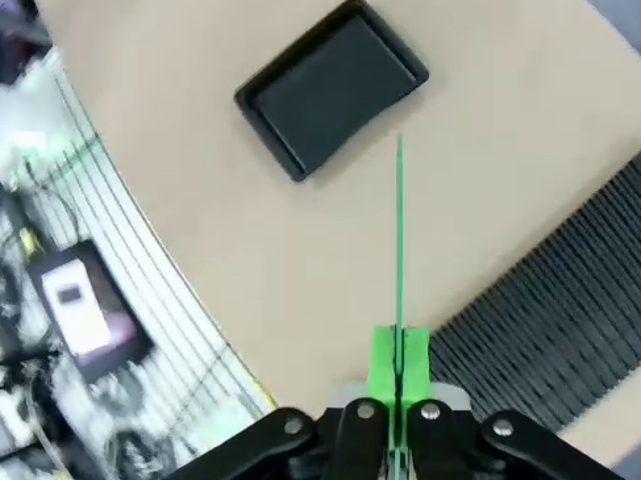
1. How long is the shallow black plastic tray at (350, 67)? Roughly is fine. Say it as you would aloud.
Nineteen centimetres
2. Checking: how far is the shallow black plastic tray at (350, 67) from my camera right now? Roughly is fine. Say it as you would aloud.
Fifty-three centimetres
